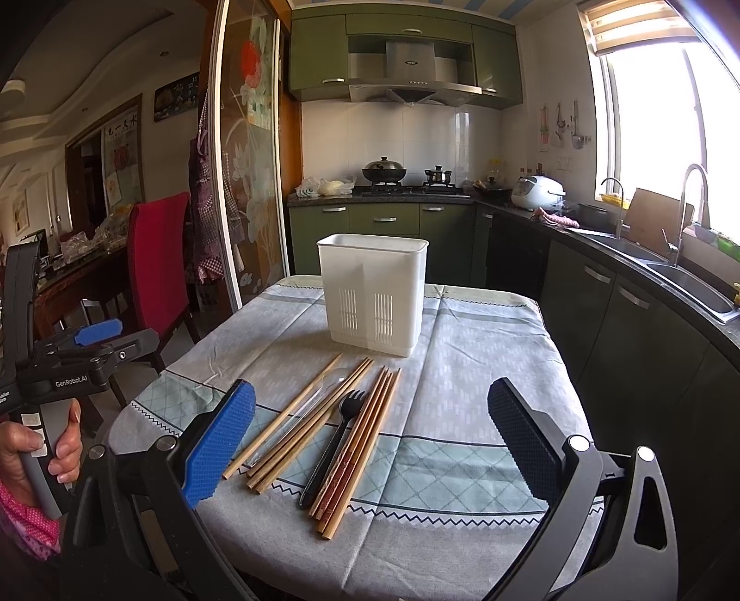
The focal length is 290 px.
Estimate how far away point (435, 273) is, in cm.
203.0
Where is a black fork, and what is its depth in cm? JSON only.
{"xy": [331, 446], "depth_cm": 27.2}
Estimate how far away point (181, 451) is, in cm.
6.5
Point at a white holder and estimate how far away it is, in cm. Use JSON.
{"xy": [372, 293], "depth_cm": 37.9}
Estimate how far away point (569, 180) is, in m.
1.368
